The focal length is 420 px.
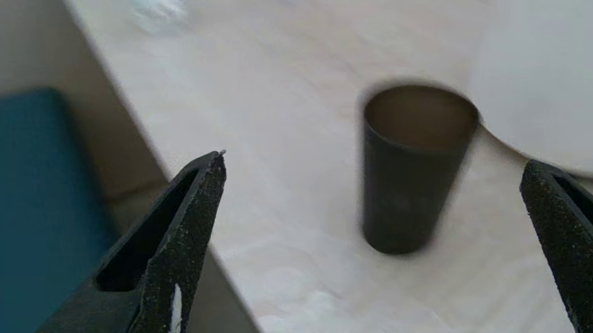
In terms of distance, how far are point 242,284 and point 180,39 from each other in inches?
18.69

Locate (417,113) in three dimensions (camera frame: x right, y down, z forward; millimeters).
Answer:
(86, -38, 297)

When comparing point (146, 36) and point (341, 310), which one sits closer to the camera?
point (341, 310)

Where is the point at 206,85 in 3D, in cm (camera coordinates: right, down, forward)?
(-11.2, -10.3, 55.8)

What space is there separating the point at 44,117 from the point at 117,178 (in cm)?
48.5

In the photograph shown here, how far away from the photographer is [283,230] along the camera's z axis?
35.4 cm

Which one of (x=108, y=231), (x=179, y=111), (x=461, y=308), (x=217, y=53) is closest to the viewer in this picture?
(x=461, y=308)

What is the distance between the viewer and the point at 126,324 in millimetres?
77

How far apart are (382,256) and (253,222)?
11.1 cm

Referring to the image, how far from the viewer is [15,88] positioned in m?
1.238

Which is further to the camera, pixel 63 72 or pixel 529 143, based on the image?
pixel 63 72

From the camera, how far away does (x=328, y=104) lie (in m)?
0.515

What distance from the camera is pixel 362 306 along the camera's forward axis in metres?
0.294

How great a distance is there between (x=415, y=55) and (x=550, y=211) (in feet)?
1.761

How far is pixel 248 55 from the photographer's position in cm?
62.5

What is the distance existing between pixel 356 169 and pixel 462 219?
113 mm

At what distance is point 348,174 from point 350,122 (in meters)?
0.092

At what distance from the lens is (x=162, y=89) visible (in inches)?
21.76

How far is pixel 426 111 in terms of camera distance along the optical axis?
29.4cm

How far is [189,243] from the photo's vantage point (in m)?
0.106

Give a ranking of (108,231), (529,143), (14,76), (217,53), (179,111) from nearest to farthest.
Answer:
1. (529,143)
2. (179,111)
3. (217,53)
4. (108,231)
5. (14,76)

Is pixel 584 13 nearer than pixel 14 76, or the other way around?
pixel 584 13

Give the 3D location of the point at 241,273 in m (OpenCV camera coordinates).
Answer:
(-0.040, 0.081, 0.322)
